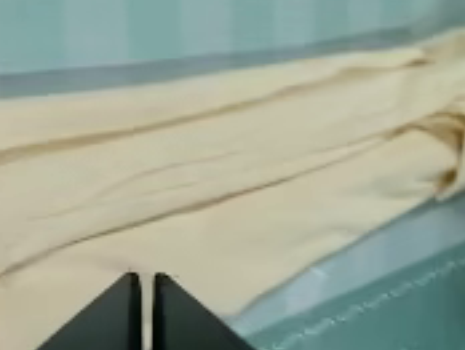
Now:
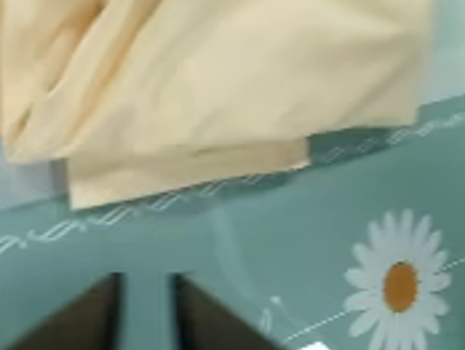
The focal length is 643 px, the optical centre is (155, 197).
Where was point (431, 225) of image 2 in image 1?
out of view
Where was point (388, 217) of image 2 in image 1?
out of view
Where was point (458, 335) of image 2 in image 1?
out of view
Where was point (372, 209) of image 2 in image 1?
out of view
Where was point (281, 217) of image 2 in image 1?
out of view
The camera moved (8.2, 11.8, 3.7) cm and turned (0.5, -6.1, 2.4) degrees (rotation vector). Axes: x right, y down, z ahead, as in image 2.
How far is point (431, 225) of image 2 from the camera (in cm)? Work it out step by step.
Match in image 1: out of view, so can't triangulate
Depth by eye ≈ 50.2 cm
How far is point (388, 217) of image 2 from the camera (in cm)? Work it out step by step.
Match in image 1: out of view, so can't triangulate
Depth by eye ≈ 47.7 cm
